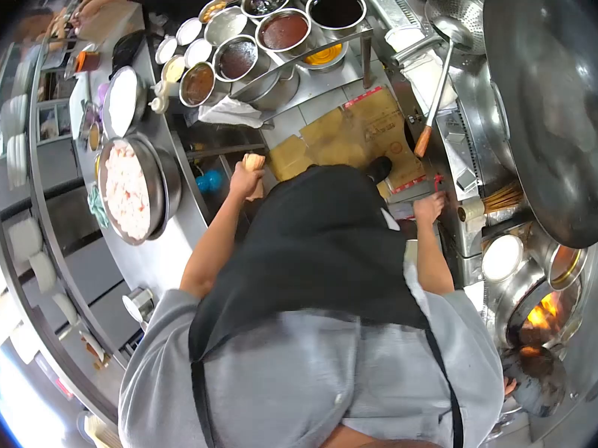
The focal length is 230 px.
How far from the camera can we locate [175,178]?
2.300ft

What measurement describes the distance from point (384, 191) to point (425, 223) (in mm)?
812

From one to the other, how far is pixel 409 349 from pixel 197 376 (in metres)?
0.187

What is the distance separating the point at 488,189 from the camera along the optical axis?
0.568 metres

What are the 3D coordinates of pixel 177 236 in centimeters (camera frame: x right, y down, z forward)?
(-60.5, 5.8, 102.8)

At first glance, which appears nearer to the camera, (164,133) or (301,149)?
(164,133)

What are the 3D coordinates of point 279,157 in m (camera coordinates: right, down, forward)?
(-0.127, -0.436, 1.462)

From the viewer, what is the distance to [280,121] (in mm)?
1396

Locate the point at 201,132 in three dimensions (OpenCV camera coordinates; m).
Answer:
(-0.498, -0.465, 1.034)

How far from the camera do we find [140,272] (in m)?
1.091

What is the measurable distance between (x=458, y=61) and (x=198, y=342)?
0.898 metres

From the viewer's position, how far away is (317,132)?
1353mm

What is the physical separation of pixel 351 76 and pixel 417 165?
65.8 centimetres

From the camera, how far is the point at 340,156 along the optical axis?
4.462ft

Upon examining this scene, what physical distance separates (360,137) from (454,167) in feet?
2.790

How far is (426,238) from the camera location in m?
0.549

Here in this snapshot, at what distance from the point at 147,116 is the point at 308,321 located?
94.9 centimetres

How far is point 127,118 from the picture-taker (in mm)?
605

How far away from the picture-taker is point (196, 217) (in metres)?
0.773
